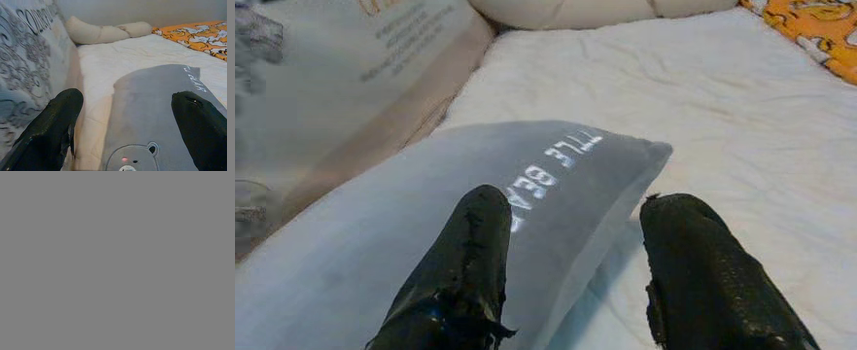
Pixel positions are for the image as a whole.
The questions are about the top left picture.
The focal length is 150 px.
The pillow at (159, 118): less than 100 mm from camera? no
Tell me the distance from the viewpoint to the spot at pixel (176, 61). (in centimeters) 76 cm
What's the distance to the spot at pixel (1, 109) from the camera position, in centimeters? 13 cm
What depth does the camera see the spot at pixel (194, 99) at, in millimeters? 82 mm
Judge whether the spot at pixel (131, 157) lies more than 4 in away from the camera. yes
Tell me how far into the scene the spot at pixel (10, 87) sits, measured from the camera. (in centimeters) 16 cm
